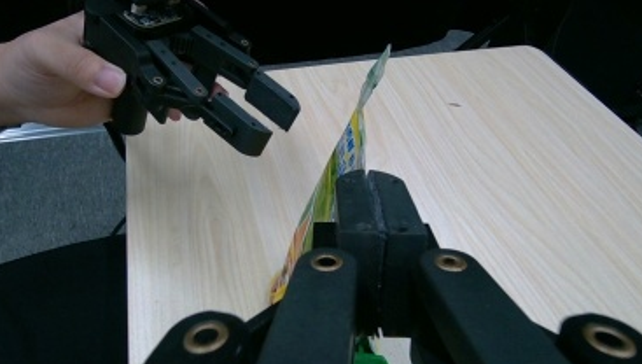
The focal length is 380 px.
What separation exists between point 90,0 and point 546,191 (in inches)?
16.81

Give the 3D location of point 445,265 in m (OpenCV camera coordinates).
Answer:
(0.024, 0.016, 0.073)

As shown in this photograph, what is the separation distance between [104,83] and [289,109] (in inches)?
4.43

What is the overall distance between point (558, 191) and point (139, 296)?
0.413 meters

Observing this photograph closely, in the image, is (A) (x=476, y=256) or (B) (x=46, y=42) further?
(A) (x=476, y=256)

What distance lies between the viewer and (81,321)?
1.164ft

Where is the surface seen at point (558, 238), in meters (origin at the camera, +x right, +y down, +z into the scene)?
(0.230, 0.055, 0.359)

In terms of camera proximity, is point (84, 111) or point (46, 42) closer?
point (46, 42)

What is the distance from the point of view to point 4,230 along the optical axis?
997mm

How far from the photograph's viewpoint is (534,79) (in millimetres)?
528

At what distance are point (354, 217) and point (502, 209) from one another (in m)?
0.337

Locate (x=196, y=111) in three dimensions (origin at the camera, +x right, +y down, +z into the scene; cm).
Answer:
(-7.3, -4.2, 22.7)

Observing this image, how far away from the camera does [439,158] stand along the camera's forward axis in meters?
0.412

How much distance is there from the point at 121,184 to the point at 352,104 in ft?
2.962

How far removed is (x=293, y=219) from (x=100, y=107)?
6.94 inches

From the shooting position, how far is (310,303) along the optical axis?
0.205 ft

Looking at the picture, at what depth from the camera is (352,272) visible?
0.071 m

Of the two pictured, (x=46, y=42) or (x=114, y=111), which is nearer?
(x=46, y=42)

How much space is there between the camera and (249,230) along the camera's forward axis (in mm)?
336

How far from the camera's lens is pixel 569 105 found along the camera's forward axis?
19.52 inches

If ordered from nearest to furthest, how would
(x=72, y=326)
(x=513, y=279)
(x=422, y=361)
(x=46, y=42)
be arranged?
(x=422, y=361) < (x=46, y=42) < (x=513, y=279) < (x=72, y=326)

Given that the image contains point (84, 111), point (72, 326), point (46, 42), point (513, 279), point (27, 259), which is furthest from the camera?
point (27, 259)

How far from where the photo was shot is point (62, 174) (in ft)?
3.664
